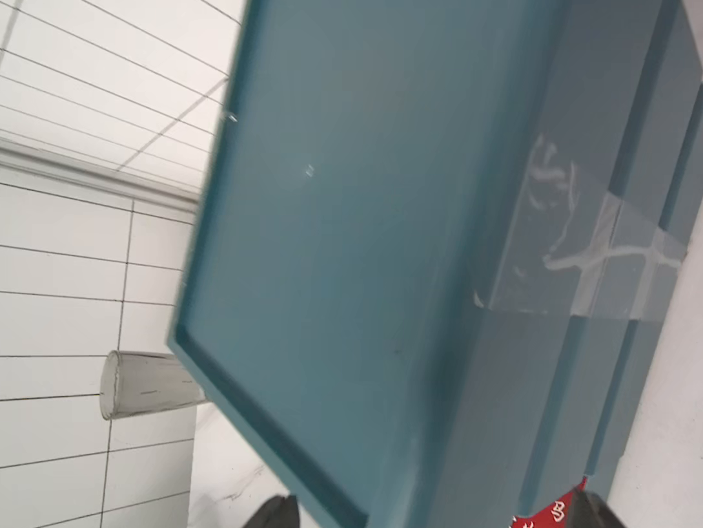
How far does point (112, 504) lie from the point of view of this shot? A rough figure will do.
76 cm

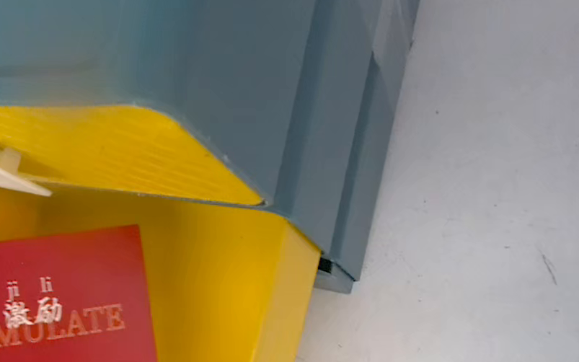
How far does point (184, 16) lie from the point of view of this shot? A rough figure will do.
11 cm

